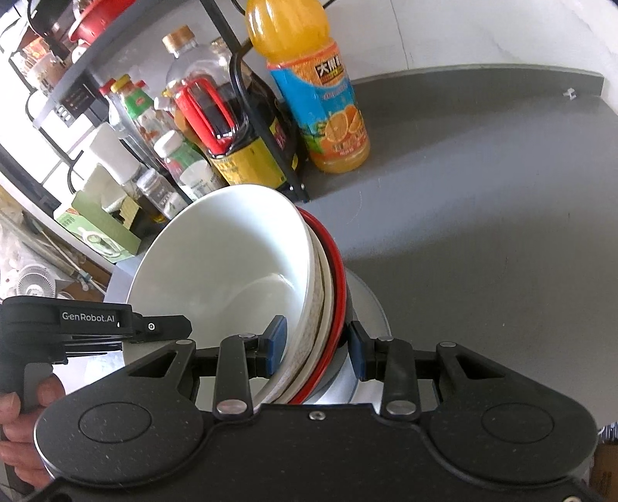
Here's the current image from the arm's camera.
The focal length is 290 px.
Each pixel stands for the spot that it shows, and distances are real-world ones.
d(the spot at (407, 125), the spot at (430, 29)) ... 0.17 m
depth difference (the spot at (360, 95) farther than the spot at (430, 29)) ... 0.11 m
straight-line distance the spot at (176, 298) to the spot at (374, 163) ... 0.29 m
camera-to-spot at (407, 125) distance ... 0.38 m
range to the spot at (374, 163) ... 0.36 m
